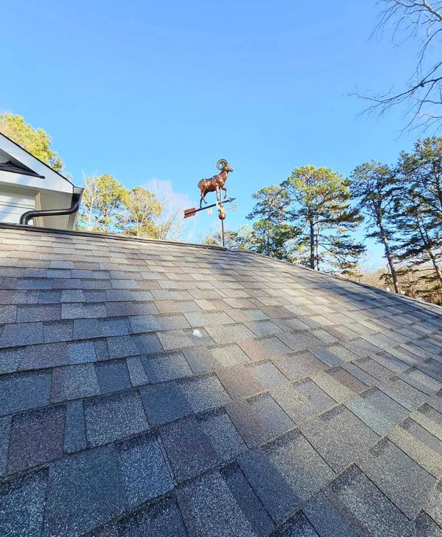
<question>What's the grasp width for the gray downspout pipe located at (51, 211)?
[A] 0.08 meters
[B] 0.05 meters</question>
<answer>A</answer>
